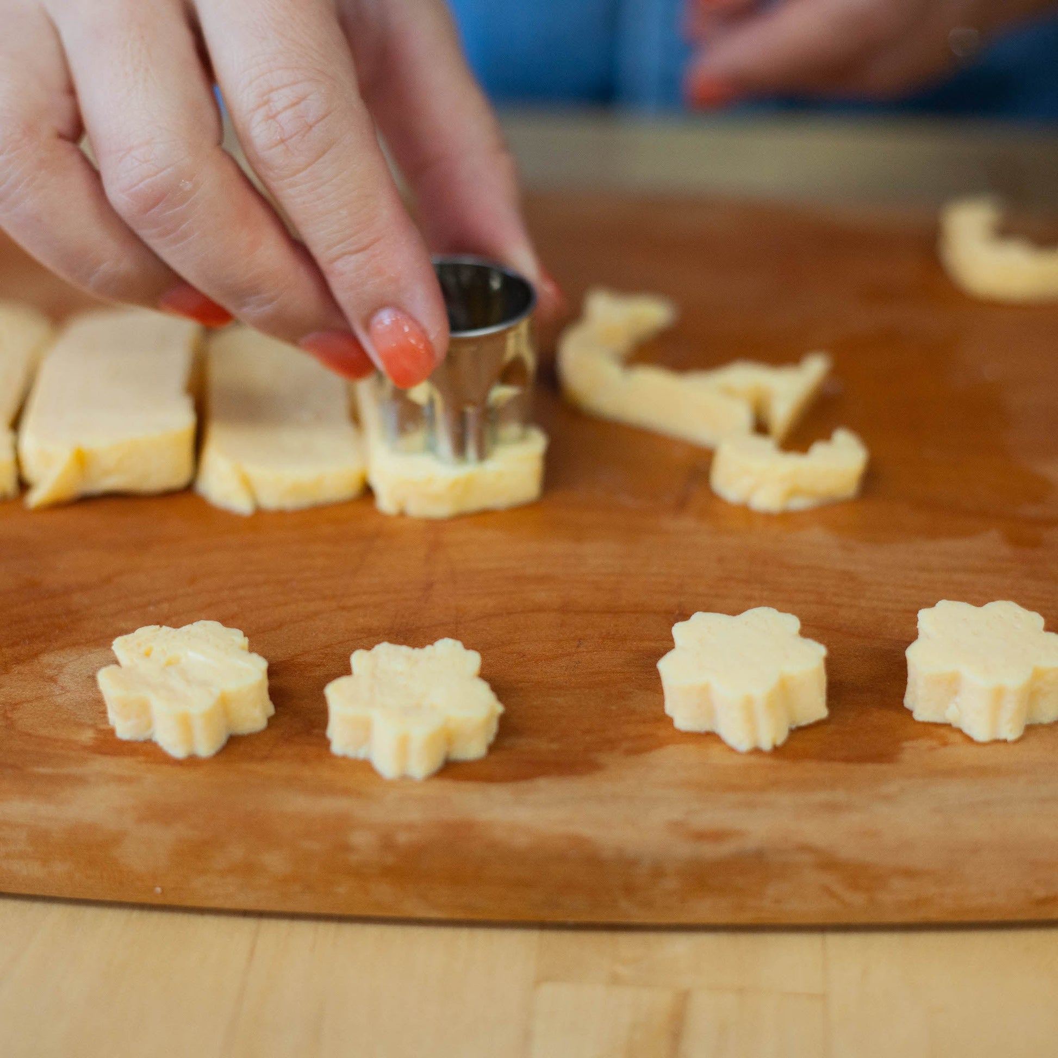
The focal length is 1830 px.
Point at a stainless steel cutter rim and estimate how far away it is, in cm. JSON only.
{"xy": [496, 269], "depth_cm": 28.6}
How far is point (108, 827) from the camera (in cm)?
22.6
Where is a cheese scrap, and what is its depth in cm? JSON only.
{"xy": [674, 390], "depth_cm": 29.7}
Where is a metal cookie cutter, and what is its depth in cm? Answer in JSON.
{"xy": [471, 368], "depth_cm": 27.1}
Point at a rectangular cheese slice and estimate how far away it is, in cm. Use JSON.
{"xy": [111, 409], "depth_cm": 28.2}
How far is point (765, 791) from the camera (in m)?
0.230
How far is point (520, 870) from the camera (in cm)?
22.3
